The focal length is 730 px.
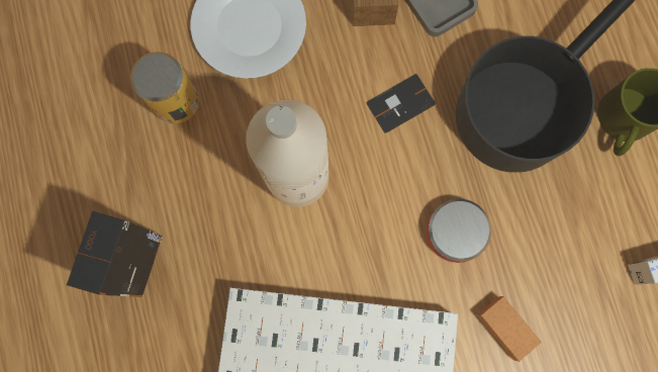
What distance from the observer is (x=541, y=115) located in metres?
1.03

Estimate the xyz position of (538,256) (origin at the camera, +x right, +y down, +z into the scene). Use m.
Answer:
(0.290, 0.097, 1.006)

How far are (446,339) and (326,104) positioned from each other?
0.36m

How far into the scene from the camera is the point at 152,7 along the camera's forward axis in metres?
1.07

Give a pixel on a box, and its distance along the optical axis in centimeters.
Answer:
[508, 329], 95.7 centimeters

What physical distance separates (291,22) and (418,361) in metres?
0.50

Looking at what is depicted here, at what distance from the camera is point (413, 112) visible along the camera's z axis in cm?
104.0

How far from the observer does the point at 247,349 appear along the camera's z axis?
936 mm

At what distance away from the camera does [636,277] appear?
3.231ft

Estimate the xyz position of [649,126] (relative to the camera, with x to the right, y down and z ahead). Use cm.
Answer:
(42.0, -7.8, 94.5)

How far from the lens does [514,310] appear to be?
0.96 m

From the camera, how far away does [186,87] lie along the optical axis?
3.140 feet

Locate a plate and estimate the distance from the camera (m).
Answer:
(248, 23), 1.061 m

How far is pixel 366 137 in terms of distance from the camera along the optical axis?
103.6 centimetres

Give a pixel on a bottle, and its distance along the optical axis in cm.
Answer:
(290,152), 75.8 cm
